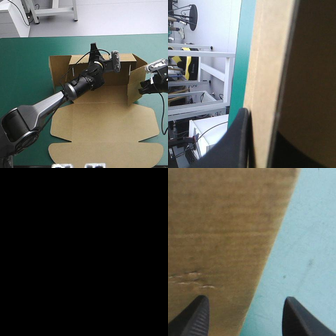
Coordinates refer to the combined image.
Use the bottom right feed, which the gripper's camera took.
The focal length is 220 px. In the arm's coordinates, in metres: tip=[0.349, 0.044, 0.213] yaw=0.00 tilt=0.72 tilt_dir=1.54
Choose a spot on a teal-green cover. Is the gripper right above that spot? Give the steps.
Teal-green cover: pixel (332, 237)
Where the gripper would land: (240, 324)
Error right in the picture ~ 0.118 m
Error up in the picture ~ 0.111 m
Picture right, in the arm's axes = (cos(yaw), sin(yaw)) = (cos(0.00), sin(0.00)) = (1.000, 0.000)
Picture up, in the arm's axes = (-sin(yaw), cos(yaw)) = (0.000, 1.000)
Move = error right * picture right + error up * picture up = 0.118 * (1.000, 0.000) + 0.111 * (0.000, 1.000) = (0.118, 0.111) m
New position = tip + move = (0.349, 0.044) + (0.118, 0.111) = (0.467, 0.155) m
Distance to move = sqrt(0.118**2 + 0.111**2) = 0.162 m
Lined up (within 0.02 m)? 0.162 >= 0.02, so no
